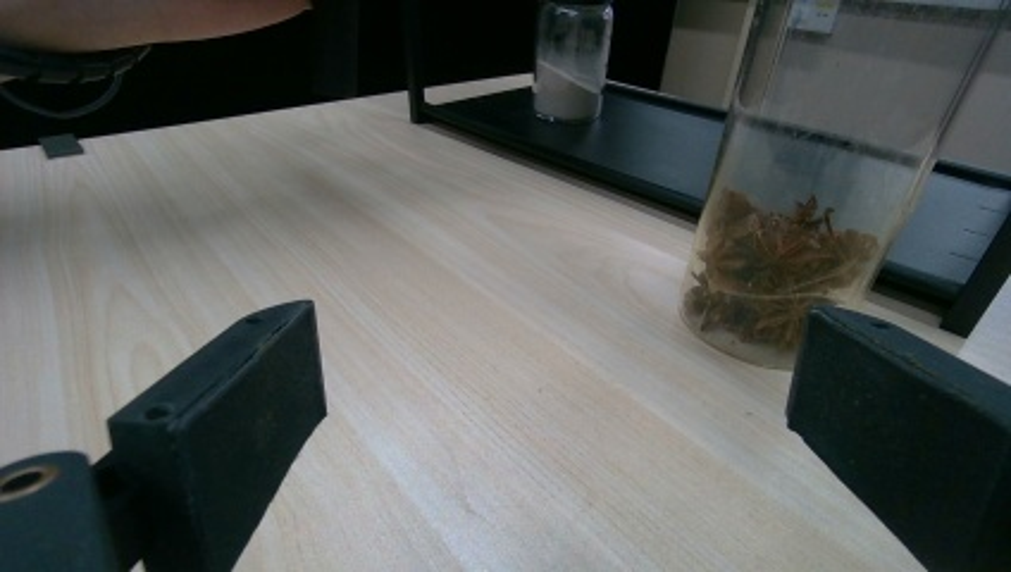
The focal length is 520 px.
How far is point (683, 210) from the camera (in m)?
0.305
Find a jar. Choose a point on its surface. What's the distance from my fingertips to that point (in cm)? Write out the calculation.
Where the fingertips would meet: pixel (545, 316), depth ≈ 11.2 cm
Jar: pixel (566, 106), depth ≈ 41.8 cm
Ahead = object depth − fingertip depth = 41.8 − 11.2 = 30.6 cm
Right of the fingertips ≈ 4.1 cm
Down from the fingertips ≈ -15.2 cm
Straight-line distance = √(ahead² + right² + down²) = √(30.6² + 4.1² + (-15.2)²) = 34.4 cm
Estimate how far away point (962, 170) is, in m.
0.349
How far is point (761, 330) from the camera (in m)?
0.191
